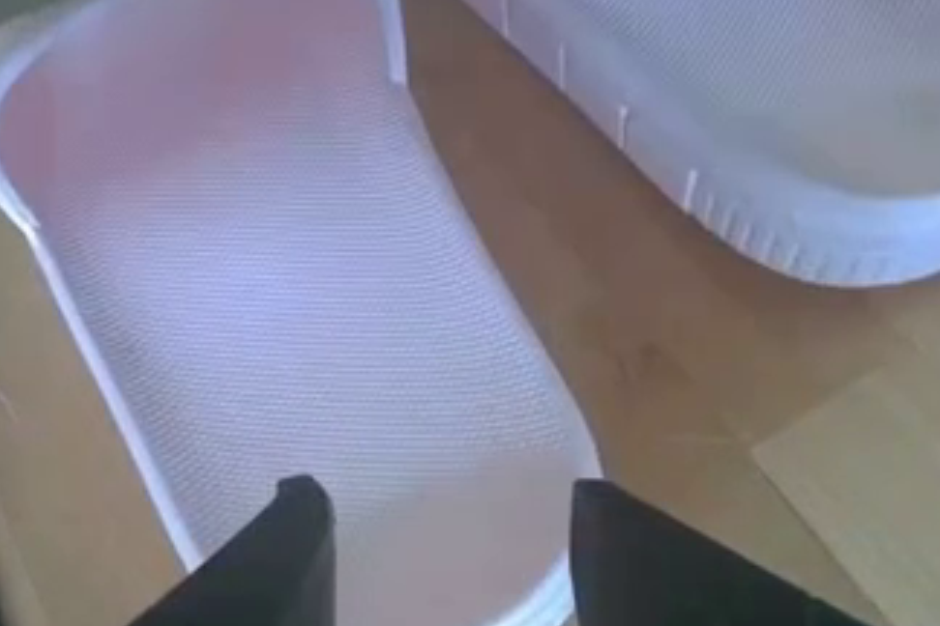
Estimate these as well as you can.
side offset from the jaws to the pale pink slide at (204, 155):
Left 50 mm
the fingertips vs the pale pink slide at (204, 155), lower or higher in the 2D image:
Lower
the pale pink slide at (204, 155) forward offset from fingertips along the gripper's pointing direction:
116 mm
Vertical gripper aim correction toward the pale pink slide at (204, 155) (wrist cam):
Up
